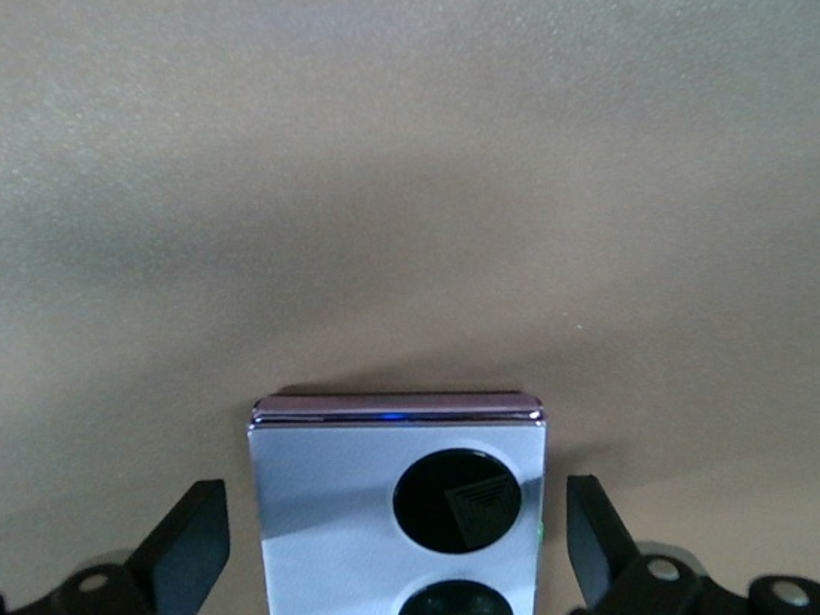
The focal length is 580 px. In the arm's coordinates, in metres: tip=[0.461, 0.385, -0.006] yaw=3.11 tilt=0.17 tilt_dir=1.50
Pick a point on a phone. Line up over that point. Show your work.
Phone: at (400, 499)
Spot straight below the gripper: (397, 487)
Offset right in the image ≈ 0.002 m
Offset up in the image ≈ 0.013 m (measured parallel to the ground, though from here the point appears below the landing spot)
Image right, in the arm's axes = (cos(yaw), sin(yaw)) = (cos(3.11), sin(3.11)) = (-1.000, 0.032)
Image up, in the arm's axes = (-sin(yaw), cos(yaw)) = (-0.032, -1.000)
Move = offset right × image right + offset up × image up = 0.002 × (-1.000, 0.032) + 0.013 × (-0.032, -1.000) = (-0.002, -0.013) m
Goal = tip + move = (0.461, 0.385) + (-0.002, -0.013) = (0.459, 0.372) m
Length of the move = √((-0.002)² + (-0.013)²) = 0.013 m
Lined up already (within 0.02 m)? 0.013 < 0.02, so yes
